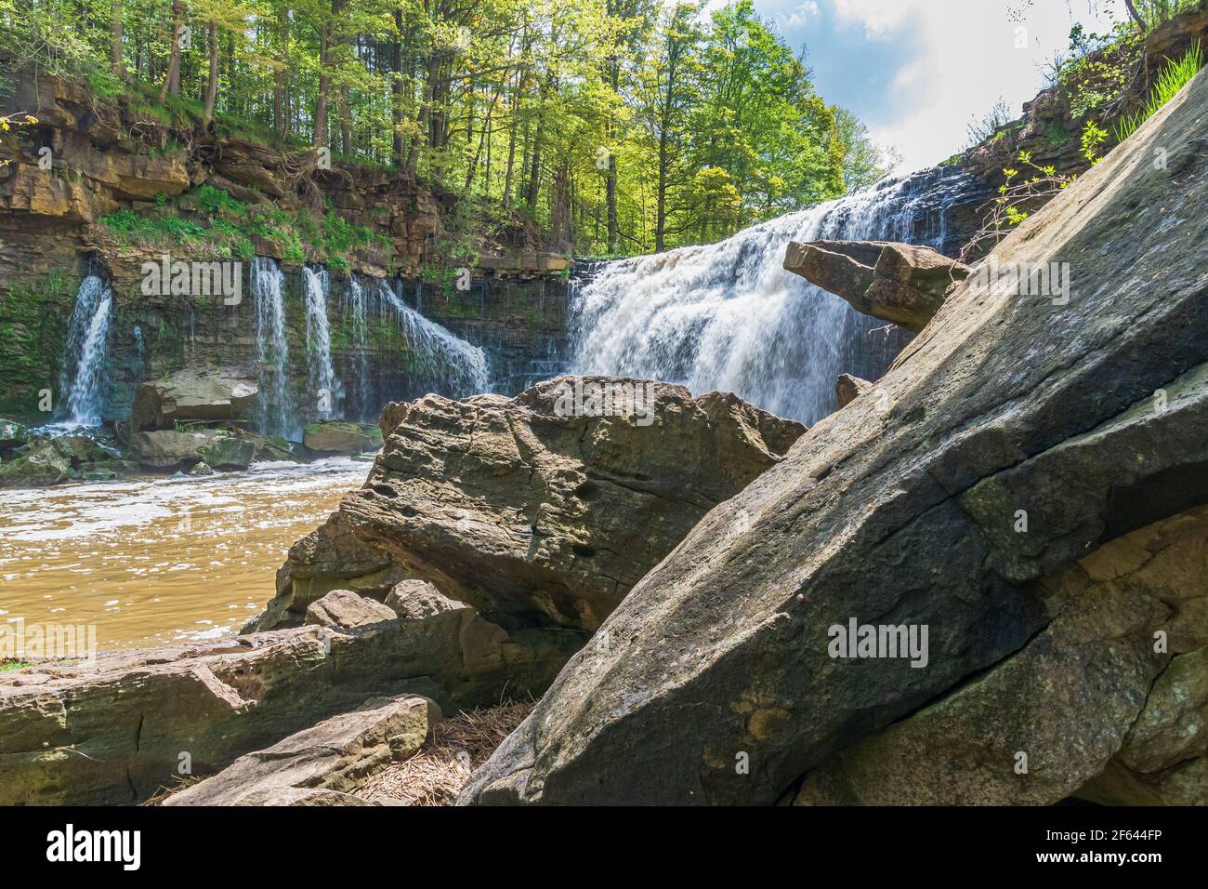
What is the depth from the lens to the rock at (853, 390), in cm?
494.3
